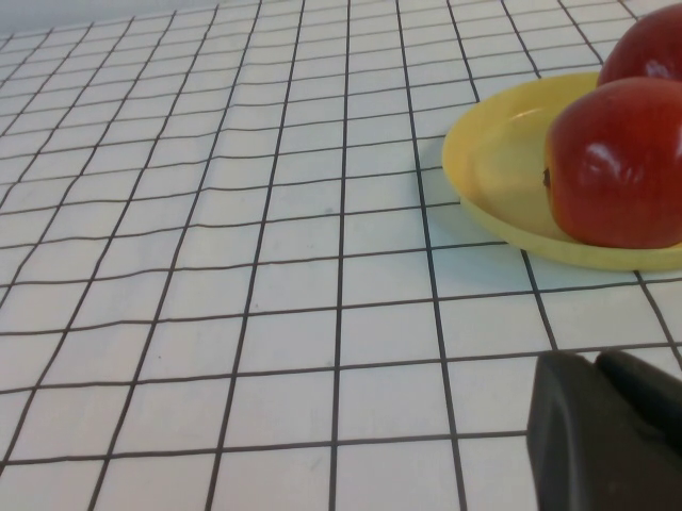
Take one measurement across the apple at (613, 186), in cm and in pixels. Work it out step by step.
Actual size ≈ 7.4 cm
Endpoints: (613, 81), (613, 247)
Size in pixels = 247 − 81 = 166 px
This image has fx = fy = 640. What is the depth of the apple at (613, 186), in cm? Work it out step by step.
Depth = focal length × actual size / size in pixels = 640 × 7.4 / 166 = 28.5 cm
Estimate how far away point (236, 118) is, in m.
0.504
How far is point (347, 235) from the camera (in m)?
0.365
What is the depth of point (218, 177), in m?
0.438
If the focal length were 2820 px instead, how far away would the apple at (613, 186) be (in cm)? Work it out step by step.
Depth = focal length × actual size / size in pixels = 2820 × 7.4 / 166 = 125.7 cm
